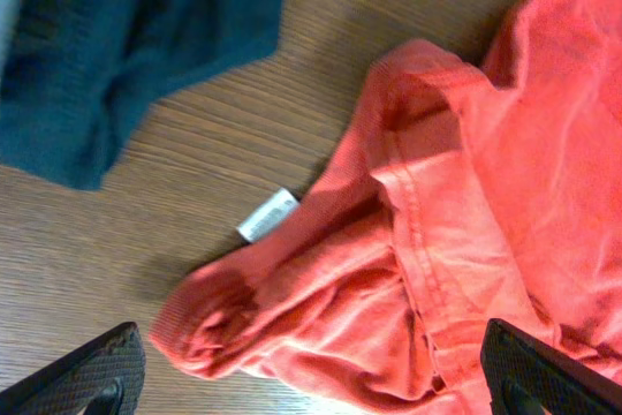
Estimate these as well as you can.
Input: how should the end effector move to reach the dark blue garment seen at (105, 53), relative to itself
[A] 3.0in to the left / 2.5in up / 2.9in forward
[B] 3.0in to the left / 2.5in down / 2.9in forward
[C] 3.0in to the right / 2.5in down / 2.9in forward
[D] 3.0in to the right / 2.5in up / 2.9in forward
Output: [A]
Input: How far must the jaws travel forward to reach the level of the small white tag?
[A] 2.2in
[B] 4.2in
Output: [B]
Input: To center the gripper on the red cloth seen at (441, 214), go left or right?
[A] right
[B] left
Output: [A]
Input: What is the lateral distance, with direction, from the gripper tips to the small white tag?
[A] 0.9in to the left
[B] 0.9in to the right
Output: [A]
